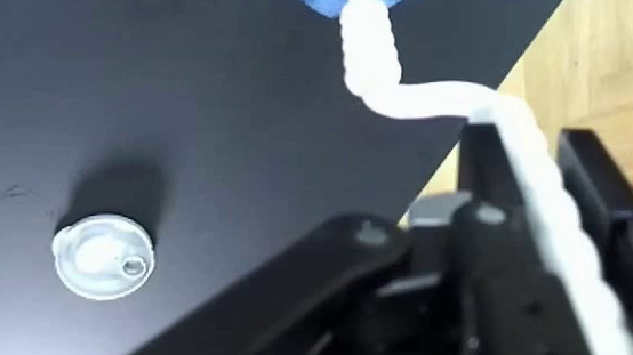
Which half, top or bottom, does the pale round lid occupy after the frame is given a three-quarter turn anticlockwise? top
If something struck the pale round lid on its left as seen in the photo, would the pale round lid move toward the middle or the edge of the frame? the middle
